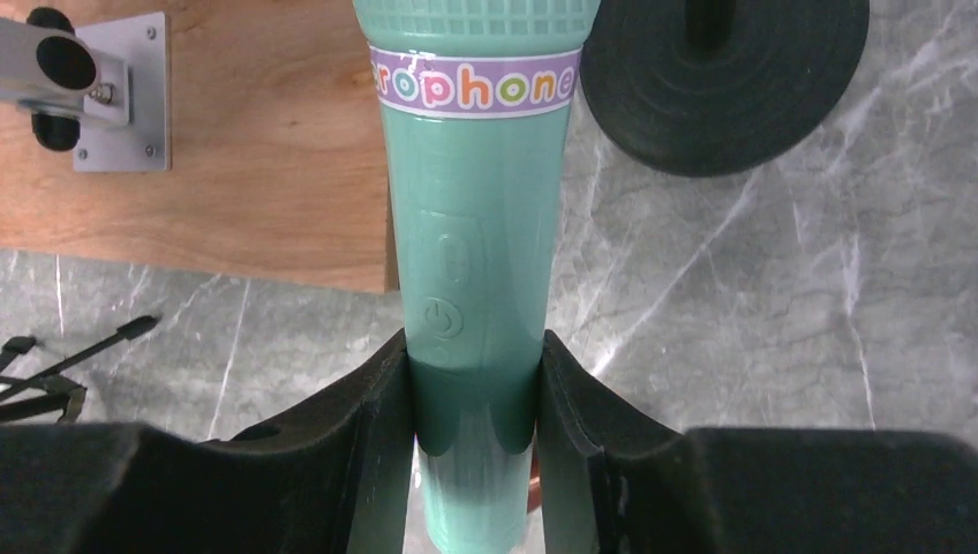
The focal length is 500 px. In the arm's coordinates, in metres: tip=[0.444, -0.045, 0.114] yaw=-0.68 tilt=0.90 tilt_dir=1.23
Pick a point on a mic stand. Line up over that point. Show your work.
Mic stand: pixel (721, 82)
Spot straight below the gripper: (569, 305)
Gap right in the picture ≈ 0.066 m
Gap up in the picture ≈ 0.092 m
Picture right, in the arm's axes = (cos(yaw), sin(yaw)) = (cos(-0.68), sin(-0.68)) = (0.778, -0.629)
Picture up, in the arm's axes = (-sin(yaw), cos(yaw)) = (0.629, 0.778)
Move = gap right × picture right + gap up × picture up = 0.066 × (0.778, -0.629) + 0.092 × (0.629, 0.778) = (0.109, 0.030) m
Target = tip + move = (0.444, -0.045) + (0.109, 0.030) = (0.553, -0.015) m
Distance to move = √(0.109² + 0.030²) = 0.113 m
Lined up already (within 0.02 m)? 0.113 ≥ 0.02, so no
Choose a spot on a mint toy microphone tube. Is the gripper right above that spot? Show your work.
Mint toy microphone tube: pixel (479, 219)
Spot straight below the gripper: (569, 305)
Gap right in the picture ≈ 0.025 m (measured parallel to the ground, though from here the point appears left of the landing spot)
Gap up in the picture ≈ 0.030 m
Picture right, in the arm's axes = (cos(yaw), sin(yaw)) = (cos(-0.68), sin(-0.68)) = (0.778, -0.629)
Picture up, in the arm's axes = (-sin(yaw), cos(yaw)) = (0.629, 0.778)
Move = gap right × picture right + gap up × picture up = 0.025 × (0.778, -0.629) + 0.030 × (0.629, 0.778) = (0.038, 0.008) m
Target = tip + move = (0.444, -0.045) + (0.038, 0.008) = (0.482, -0.037) m
Distance to move = √(0.038² + 0.008²) = 0.039 m
Lined up (within 0.02 m)? 0.039 ≥ 0.02, so no
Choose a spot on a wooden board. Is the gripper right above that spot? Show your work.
Wooden board: pixel (266, 173)
Spot straight below the gripper: (569, 305)
Gap right in the picture ≈ -0.179 m
Gap up in the picture ≈ 0.073 m
Picture right, in the arm's axes = (cos(yaw), sin(yaw)) = (cos(-0.68), sin(-0.68)) = (0.778, -0.629)
Picture up, in the arm's axes = (-sin(yaw), cos(yaw)) = (0.629, 0.778)
Move = gap right × picture right + gap up × picture up = -0.179 × (0.778, -0.629) + 0.073 × (0.629, 0.778) = (-0.093, 0.169) m
Target = tip + move = (0.444, -0.045) + (-0.093, 0.169) = (0.351, 0.124) m
Distance to move = √((-0.093)² + 0.169²) = 0.193 m
Lined up (within 0.02 m)? 0.193 ≥ 0.02, so no
